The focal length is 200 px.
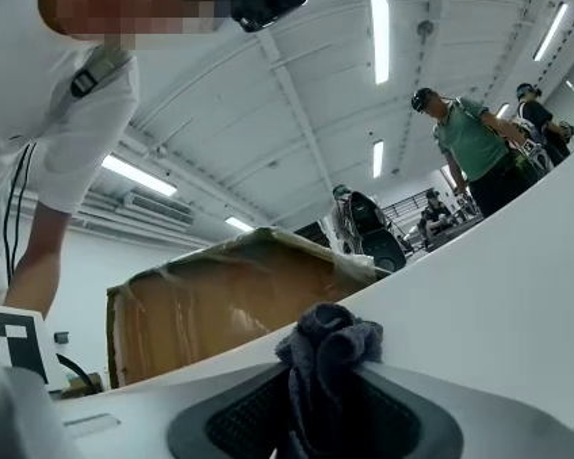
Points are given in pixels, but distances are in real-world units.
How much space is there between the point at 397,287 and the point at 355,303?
33 millimetres

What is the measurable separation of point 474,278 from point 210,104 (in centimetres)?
276.9

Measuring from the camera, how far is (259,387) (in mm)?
69

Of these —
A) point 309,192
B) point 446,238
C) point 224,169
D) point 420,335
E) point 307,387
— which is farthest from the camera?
point 309,192

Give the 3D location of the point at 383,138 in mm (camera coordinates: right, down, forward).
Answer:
(1774, -1789, 3536)

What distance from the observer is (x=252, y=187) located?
3.886 metres

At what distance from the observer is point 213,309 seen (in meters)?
0.227

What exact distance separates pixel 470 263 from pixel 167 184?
10.463 feet

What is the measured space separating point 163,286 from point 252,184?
12.158 ft

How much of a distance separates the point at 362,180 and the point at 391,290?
474.1 centimetres

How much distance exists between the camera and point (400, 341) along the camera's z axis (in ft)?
0.364

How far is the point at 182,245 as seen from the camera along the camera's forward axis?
4.061 meters

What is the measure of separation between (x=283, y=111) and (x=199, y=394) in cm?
303.0

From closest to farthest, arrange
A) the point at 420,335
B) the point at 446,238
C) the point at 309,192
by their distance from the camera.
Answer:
the point at 420,335, the point at 446,238, the point at 309,192

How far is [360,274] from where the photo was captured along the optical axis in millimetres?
183

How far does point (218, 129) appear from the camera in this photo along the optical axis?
8.435ft

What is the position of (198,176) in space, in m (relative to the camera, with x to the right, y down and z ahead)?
(-1.325, -0.802, 3.019)

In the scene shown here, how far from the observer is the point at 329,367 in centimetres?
8.0

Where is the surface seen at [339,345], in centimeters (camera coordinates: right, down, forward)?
(2.3, 5.4, 8.3)

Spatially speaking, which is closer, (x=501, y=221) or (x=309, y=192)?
(x=501, y=221)

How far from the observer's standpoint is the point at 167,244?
382.0 cm

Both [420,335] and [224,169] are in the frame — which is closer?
[420,335]

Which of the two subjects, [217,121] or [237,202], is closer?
[217,121]
